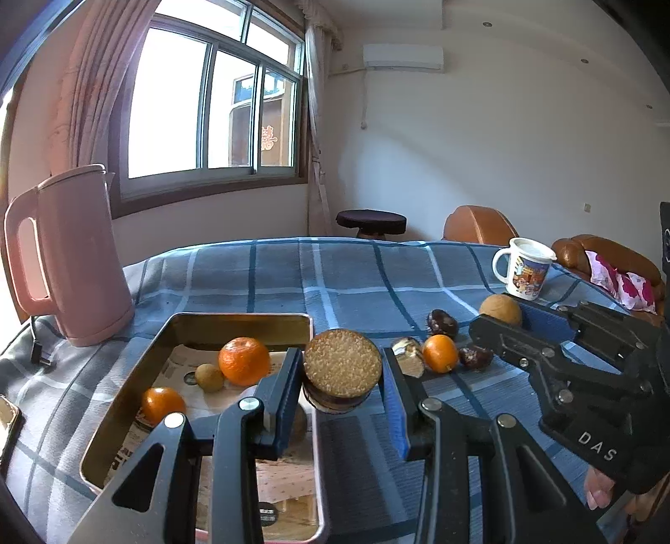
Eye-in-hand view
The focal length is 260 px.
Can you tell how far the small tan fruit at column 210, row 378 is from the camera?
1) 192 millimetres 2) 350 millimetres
1) 192 millimetres
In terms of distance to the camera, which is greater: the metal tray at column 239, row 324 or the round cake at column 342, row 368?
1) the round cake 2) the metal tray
2) the metal tray
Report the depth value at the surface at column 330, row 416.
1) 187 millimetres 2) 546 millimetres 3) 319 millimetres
1) 187 millimetres
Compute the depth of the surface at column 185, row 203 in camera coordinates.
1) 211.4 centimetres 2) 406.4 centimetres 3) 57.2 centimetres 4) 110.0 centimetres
4) 110.0 centimetres
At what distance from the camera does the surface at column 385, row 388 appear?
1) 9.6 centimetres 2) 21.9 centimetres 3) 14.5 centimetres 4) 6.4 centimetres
1) 9.6 centimetres
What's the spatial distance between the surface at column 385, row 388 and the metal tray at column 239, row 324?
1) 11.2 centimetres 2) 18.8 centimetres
2) 18.8 centimetres
